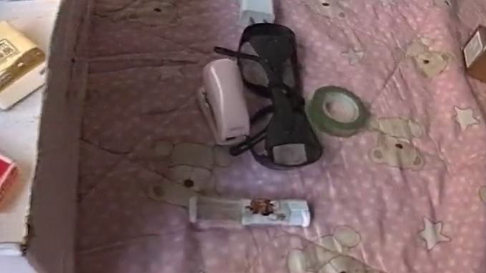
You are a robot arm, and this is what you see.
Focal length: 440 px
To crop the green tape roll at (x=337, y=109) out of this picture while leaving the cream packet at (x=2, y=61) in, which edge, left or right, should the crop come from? right
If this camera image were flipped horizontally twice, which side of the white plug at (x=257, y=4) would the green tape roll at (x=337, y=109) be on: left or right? right
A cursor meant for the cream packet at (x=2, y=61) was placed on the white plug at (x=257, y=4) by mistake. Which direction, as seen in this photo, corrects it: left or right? left
